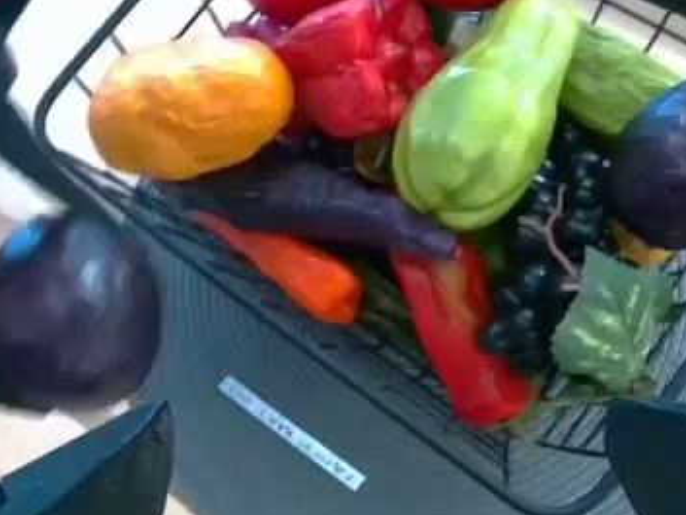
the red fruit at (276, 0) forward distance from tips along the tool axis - 22.8cm.
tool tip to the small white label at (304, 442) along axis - 21.0cm.
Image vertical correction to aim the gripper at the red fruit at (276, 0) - Up.
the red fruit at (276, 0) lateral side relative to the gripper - Left.
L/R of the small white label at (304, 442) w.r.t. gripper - Left.
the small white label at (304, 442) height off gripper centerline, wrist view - Down: 13.4cm.
